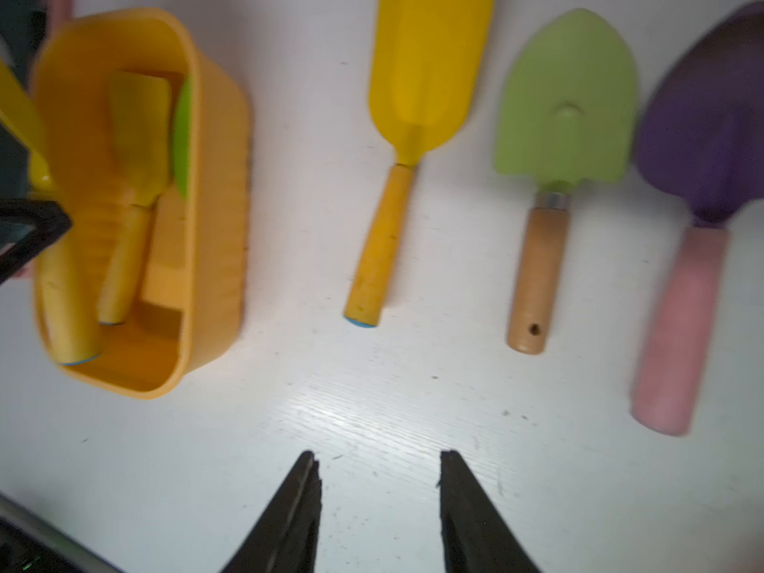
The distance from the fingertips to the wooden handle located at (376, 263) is 13 cm.
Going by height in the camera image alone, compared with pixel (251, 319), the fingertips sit lower.
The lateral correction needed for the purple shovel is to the right.
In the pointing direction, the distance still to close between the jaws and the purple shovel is 11 cm.
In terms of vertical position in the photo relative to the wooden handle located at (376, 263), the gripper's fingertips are further down.
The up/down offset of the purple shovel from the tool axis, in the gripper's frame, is 8 cm up.
